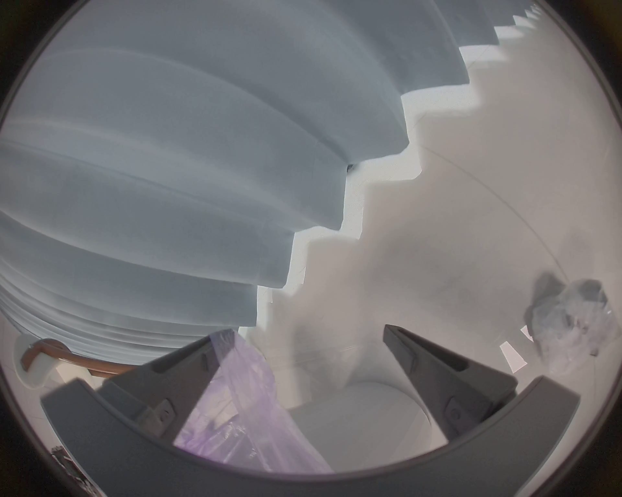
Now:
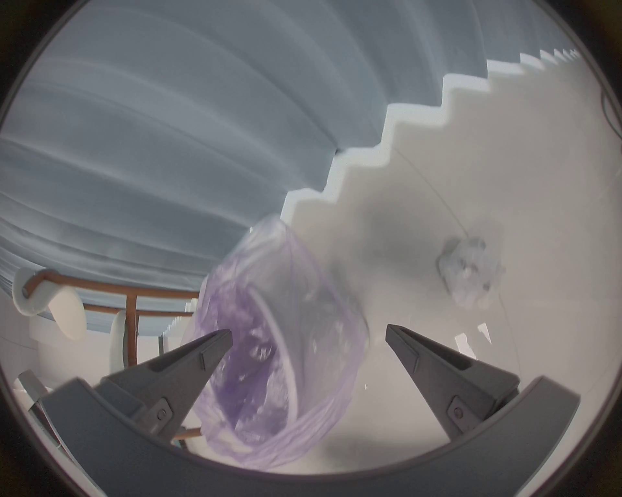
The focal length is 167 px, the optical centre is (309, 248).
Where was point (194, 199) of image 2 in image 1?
[171, 265]
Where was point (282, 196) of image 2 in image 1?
[288, 239]
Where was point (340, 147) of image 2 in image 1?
[352, 161]
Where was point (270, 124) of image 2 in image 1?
[244, 145]
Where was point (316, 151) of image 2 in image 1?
[321, 173]
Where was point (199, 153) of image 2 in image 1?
[166, 205]
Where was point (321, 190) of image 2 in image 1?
[337, 227]
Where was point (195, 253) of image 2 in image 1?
[194, 320]
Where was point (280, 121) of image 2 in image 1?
[259, 138]
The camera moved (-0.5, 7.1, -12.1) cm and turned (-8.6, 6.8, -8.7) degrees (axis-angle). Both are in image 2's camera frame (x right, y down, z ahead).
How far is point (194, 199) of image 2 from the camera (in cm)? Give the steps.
Same point in image 1: (171, 265)
Lens distortion: too large to triangulate
Depth ≈ 33.8 cm
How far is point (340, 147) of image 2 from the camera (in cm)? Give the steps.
Same point in image 1: (352, 161)
Lens distortion: too large to triangulate
Depth ≈ 39.8 cm
